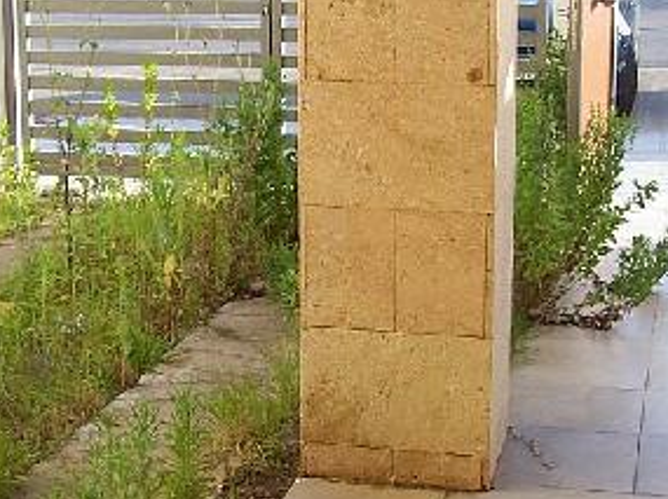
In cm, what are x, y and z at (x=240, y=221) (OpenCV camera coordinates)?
(-44, -13, 775)

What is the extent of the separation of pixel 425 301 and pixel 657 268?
2.23 meters

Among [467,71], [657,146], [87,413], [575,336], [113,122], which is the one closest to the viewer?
[467,71]

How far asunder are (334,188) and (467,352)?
65cm

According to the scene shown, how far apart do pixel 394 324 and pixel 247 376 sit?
4.21ft

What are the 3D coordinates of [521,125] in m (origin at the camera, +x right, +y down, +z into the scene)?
(0.81, -0.54, 7.09)

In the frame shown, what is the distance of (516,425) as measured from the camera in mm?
5725

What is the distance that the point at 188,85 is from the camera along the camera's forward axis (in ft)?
30.9

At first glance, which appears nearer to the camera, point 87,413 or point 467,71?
point 467,71

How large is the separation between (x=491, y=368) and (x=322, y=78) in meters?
1.03

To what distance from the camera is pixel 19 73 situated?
9.80 meters

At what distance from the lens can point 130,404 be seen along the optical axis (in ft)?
19.3

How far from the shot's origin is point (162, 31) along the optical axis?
943 centimetres

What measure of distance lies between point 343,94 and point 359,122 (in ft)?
0.32

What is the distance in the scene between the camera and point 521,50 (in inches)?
362

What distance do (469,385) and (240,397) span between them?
2.96 ft

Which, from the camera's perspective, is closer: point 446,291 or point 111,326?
point 446,291

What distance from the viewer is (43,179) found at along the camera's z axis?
9.96 meters

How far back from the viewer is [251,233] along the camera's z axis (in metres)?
7.72

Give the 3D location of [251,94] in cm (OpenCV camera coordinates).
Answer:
(-40, -75, 791)

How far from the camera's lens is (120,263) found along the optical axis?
6974 millimetres

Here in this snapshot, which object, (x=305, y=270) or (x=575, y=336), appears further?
(x=575, y=336)

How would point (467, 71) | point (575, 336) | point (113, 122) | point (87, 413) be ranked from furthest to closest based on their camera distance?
1. point (113, 122)
2. point (575, 336)
3. point (87, 413)
4. point (467, 71)
